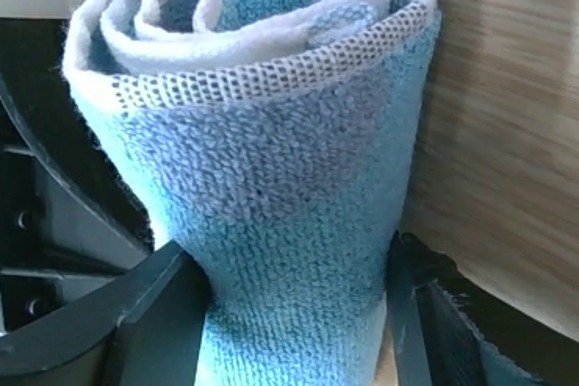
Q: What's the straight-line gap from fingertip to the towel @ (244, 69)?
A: 6.8 cm
